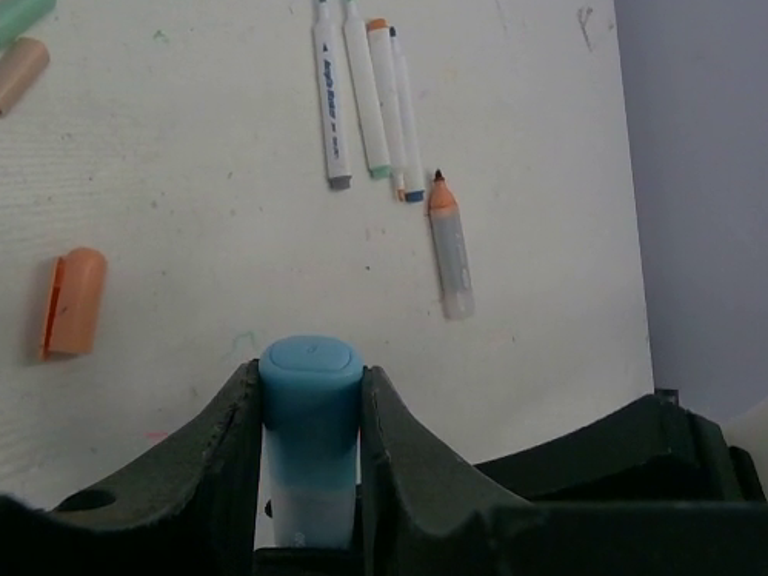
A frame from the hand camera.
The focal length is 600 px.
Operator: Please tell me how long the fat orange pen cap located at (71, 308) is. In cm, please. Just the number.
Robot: 3.9
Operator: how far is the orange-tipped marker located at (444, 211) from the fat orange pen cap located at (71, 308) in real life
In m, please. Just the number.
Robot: 0.251
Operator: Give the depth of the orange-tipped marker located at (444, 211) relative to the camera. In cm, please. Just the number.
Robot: 40.1
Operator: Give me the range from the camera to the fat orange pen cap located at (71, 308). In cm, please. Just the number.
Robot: 22.0
